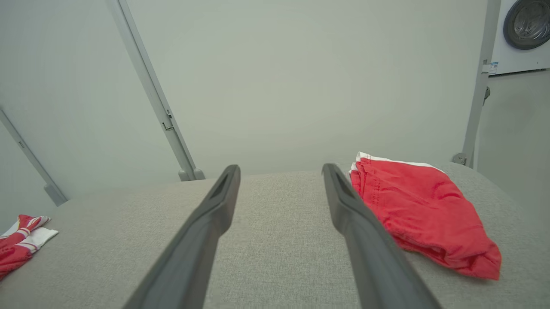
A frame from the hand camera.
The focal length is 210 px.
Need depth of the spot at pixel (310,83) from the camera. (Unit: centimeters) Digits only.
61.2

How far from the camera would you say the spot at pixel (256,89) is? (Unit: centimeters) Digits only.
66.2

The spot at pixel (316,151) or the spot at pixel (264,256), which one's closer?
spot at pixel (264,256)

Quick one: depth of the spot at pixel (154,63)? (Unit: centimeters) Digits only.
69.9

